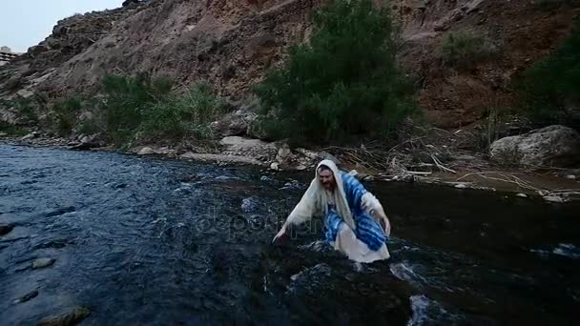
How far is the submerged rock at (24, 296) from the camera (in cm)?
280.5
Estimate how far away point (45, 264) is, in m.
3.434
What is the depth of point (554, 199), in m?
5.598
